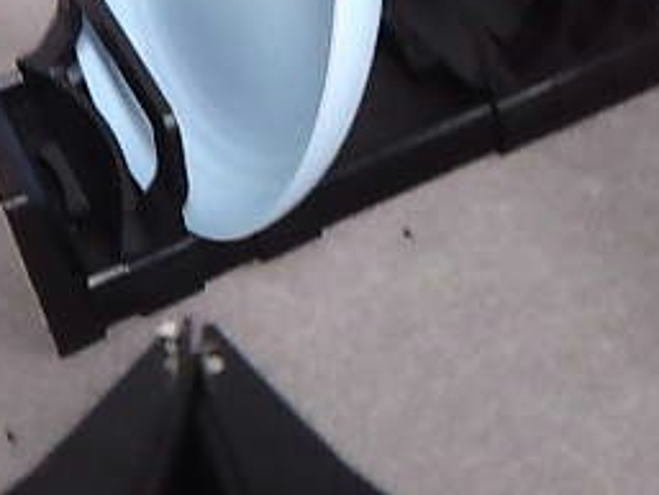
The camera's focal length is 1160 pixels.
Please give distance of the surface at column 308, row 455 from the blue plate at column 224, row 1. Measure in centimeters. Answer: The distance is about 29 centimeters.
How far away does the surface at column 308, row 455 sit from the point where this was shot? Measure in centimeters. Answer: I'd say 10 centimeters.
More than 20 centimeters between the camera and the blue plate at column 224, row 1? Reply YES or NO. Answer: YES.
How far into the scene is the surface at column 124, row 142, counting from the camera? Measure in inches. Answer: Roughly 16 inches from the viewpoint.
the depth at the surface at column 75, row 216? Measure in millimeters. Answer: 388 millimeters.
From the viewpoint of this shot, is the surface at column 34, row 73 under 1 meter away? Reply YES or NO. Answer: YES.
